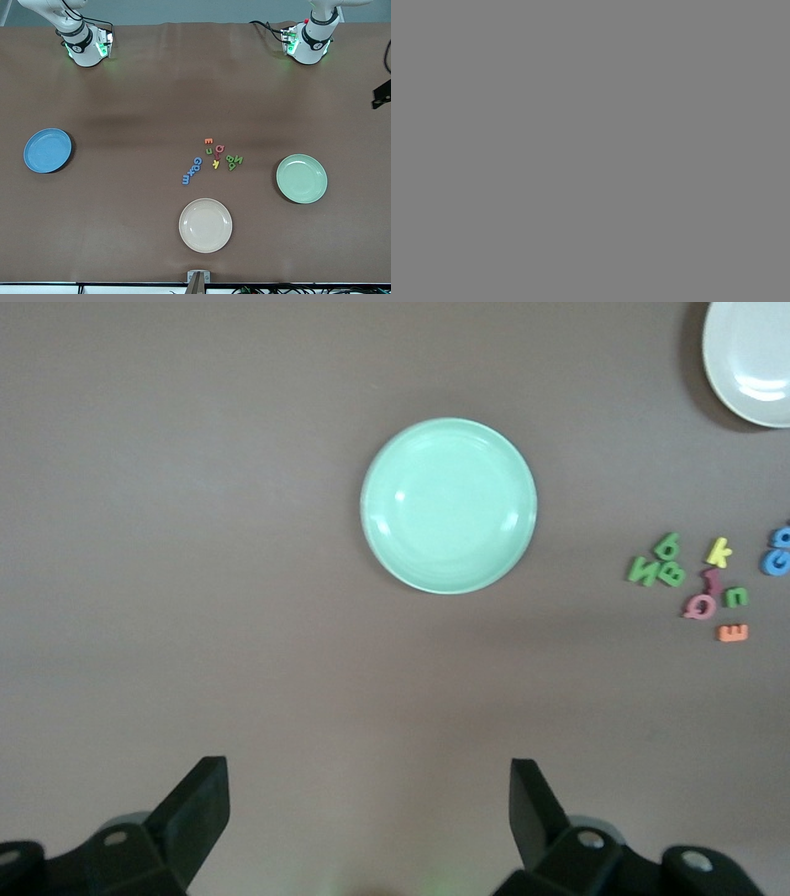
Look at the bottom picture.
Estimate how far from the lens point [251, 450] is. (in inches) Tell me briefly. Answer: Approximately 22.3 inches.
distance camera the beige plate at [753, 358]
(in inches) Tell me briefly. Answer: 21.3 inches or so.
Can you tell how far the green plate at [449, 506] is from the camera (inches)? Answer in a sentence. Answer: It's roughly 22.7 inches from the lens.
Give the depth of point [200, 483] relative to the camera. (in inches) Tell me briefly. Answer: Maybe 22.6 inches.
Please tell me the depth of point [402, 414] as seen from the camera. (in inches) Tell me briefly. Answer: Looks like 22.0 inches.
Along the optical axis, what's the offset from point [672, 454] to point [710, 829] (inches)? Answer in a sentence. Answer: It's 3.9 inches deeper.
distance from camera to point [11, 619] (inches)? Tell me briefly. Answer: Close to 23.8 inches.
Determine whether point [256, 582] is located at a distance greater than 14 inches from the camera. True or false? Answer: True
